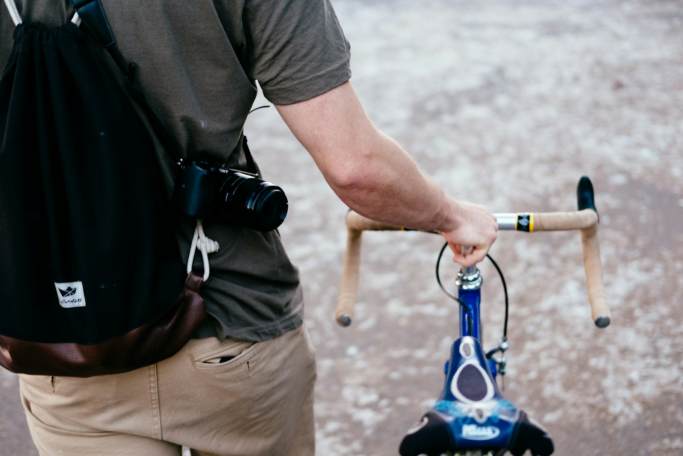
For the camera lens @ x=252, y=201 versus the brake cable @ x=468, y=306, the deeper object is the brake cable.
